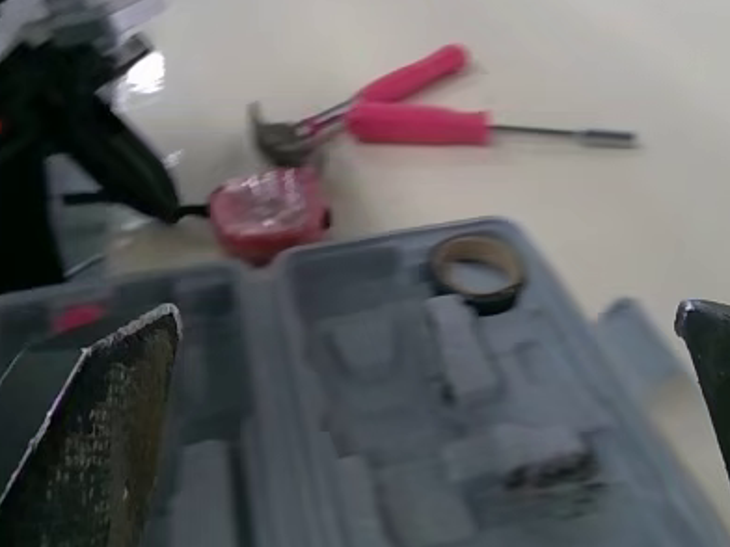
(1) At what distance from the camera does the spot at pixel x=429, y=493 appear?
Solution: 24.7 cm
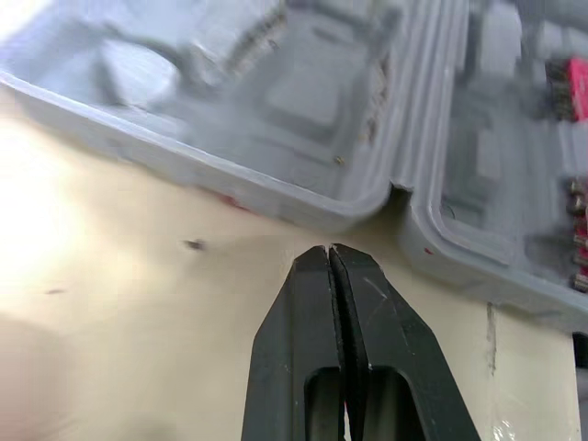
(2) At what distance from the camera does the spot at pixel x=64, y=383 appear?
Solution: 8.4 cm
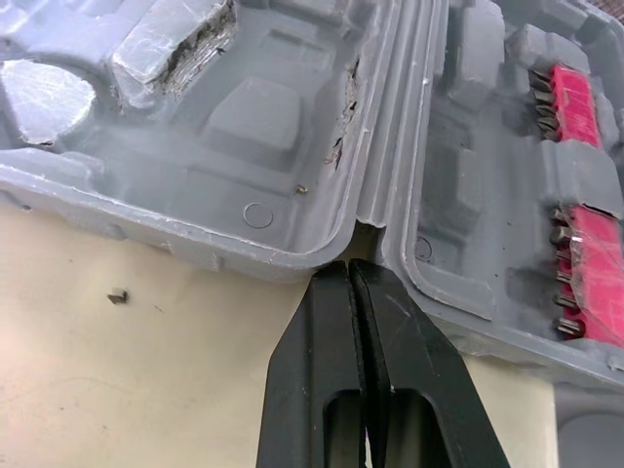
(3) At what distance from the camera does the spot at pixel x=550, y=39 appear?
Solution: 16.8 cm
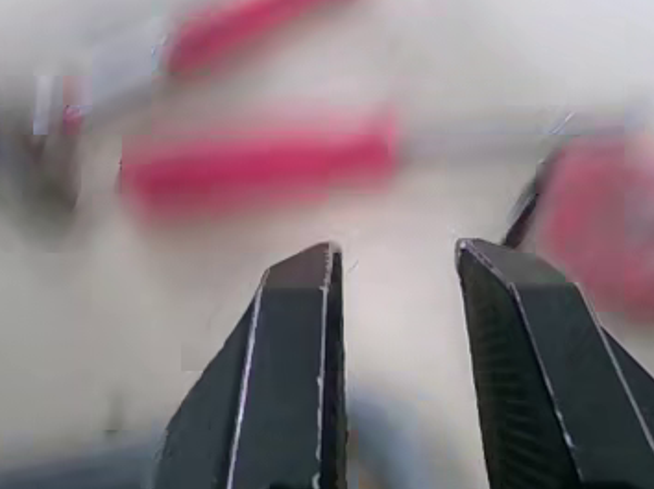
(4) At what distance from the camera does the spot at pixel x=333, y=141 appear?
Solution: 23.0 cm
